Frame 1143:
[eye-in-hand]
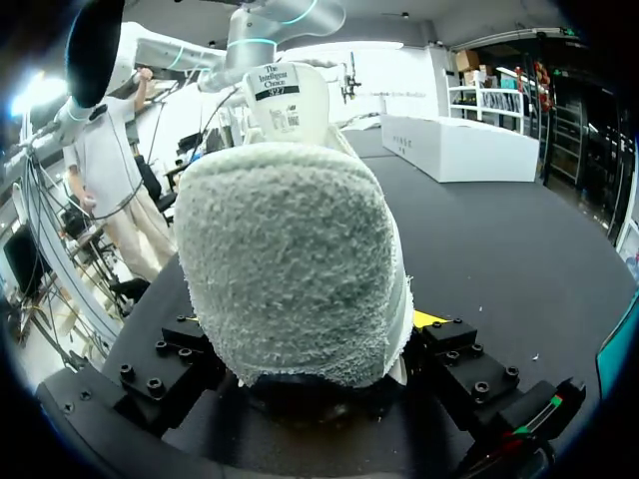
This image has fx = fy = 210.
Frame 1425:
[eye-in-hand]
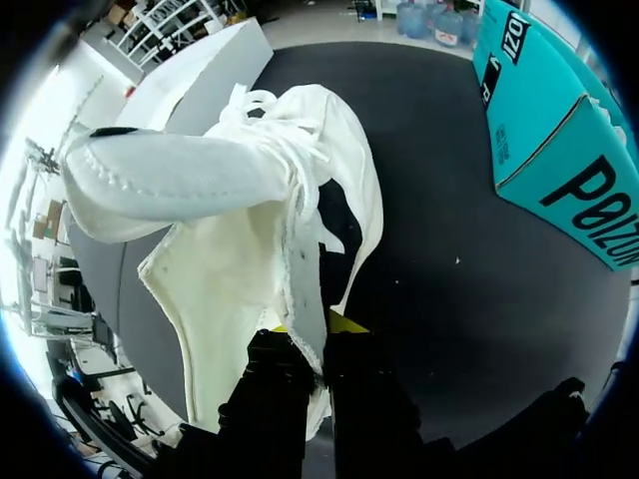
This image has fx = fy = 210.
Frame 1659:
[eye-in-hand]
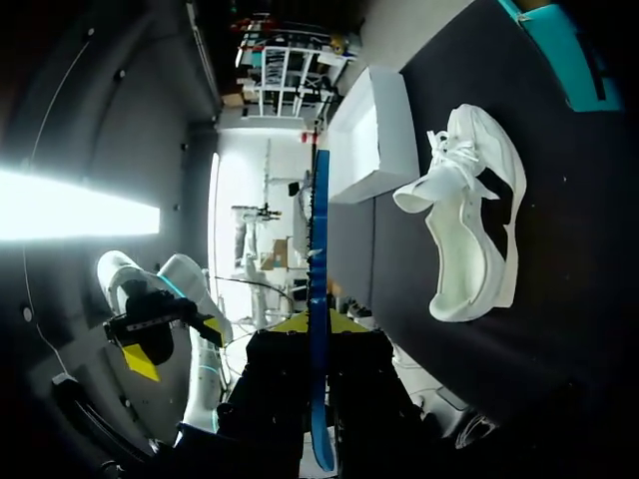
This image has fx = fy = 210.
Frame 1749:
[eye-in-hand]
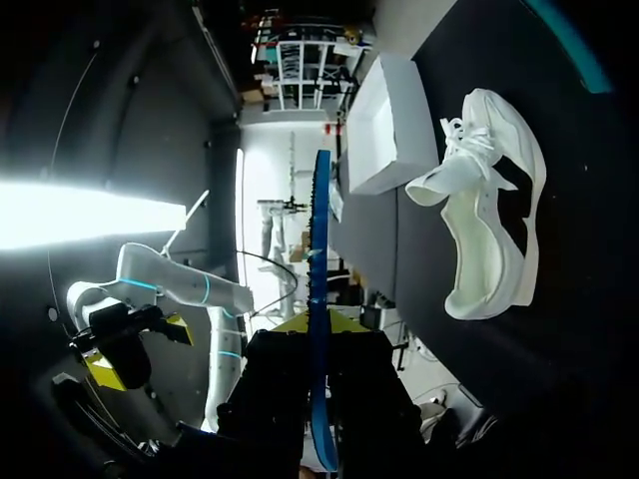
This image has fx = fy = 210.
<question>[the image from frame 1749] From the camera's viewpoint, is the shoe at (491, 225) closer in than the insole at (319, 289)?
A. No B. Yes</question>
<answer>A</answer>
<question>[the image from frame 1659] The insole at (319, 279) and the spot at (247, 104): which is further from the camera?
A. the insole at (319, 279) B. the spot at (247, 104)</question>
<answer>B</answer>
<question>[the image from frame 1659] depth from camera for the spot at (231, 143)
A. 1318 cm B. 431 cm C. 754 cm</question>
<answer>B</answer>
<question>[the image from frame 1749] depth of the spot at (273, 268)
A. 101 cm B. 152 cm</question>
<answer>B</answer>
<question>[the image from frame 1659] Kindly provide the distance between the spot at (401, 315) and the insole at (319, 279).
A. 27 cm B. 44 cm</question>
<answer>B</answer>
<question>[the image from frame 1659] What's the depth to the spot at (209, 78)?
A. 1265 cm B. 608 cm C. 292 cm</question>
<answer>C</answer>
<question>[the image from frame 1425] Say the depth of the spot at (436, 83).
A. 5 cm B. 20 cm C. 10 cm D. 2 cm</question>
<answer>B</answer>
